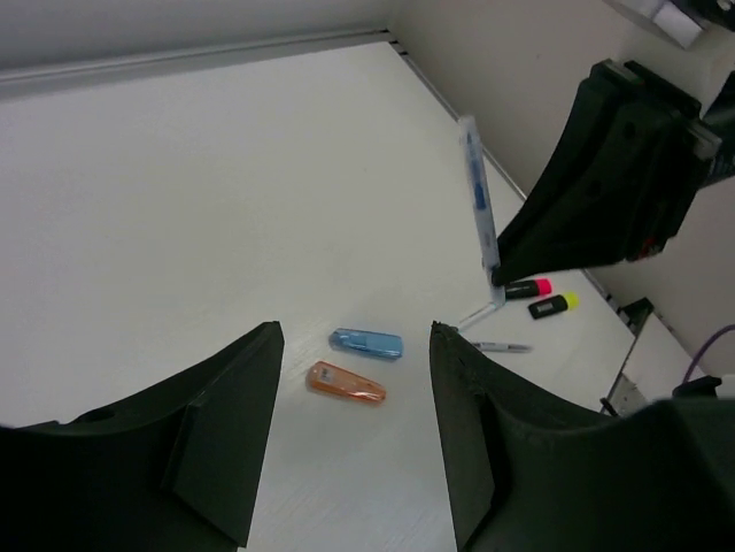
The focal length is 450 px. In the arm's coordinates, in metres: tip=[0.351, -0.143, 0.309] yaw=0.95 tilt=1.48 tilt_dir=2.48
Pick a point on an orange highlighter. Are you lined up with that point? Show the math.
Orange highlighter: pixel (327, 378)
Going straight down, the gripper lands at: (213, 482)
Offset right in the image ≈ 0.091 m
Offset up in the image ≈ 0.101 m
Image right, in the arm's axes = (cos(yaw), sin(yaw)) = (cos(0.95), sin(0.95)) = (0.582, 0.813)
Image up, in the arm's axes = (-sin(yaw), cos(yaw)) = (-0.813, 0.582)
Move = offset right × image right + offset up × image up = 0.091 × (0.582, 0.813) + 0.101 × (-0.813, 0.582) = (-0.029, 0.133) m
Target = tip + move = (0.351, -0.143) + (-0.029, 0.133) = (0.322, -0.010) m
Distance to move = √((-0.029)² + 0.133²) = 0.136 m
Lined up (within 0.02 m)? 0.136 ≥ 0.02, so no
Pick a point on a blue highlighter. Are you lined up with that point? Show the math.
Blue highlighter: pixel (384, 345)
Going straight down, the gripper lands at: (213, 482)
Offset right in the image ≈ 0.156 m
Offset up in the image ≈ 0.151 m
Image right, in the arm's axes = (cos(yaw), sin(yaw)) = (cos(0.95), sin(0.95)) = (0.582, 0.813)
Image up, in the arm's axes = (-sin(yaw), cos(yaw)) = (-0.813, 0.582)
Move = offset right × image right + offset up × image up = 0.156 × (0.582, 0.813) + 0.151 × (-0.813, 0.582) = (-0.032, 0.215) m
Target = tip + move = (0.351, -0.143) + (-0.032, 0.215) = (0.319, 0.072) m
Distance to move = √((-0.032)² + 0.215²) = 0.217 m
Lined up (within 0.02 m)? 0.217 ≥ 0.02, so no
